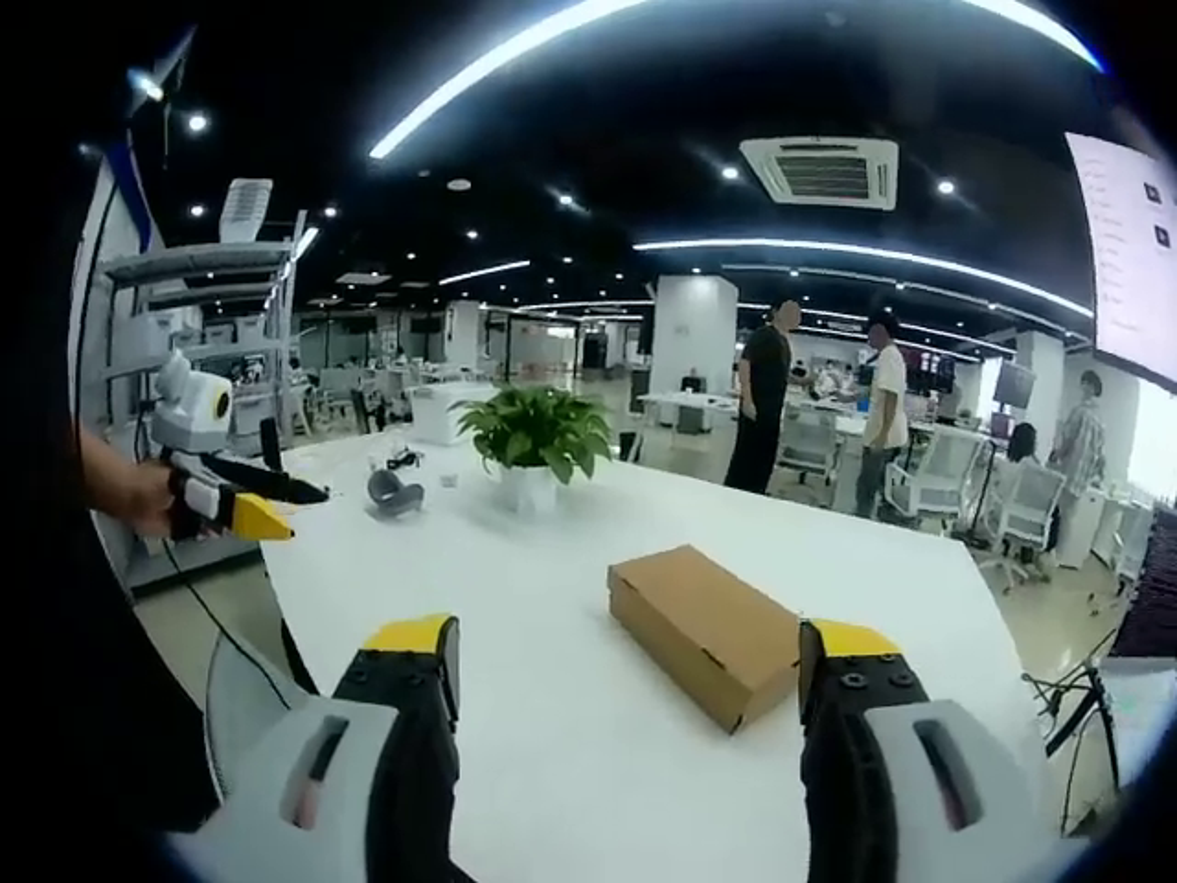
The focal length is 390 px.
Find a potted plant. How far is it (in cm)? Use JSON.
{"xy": [545, 433], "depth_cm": 85.9}
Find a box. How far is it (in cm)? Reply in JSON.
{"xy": [725, 642], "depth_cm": 39.4}
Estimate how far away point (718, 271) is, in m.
5.34
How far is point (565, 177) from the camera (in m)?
2.62
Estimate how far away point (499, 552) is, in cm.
73.1
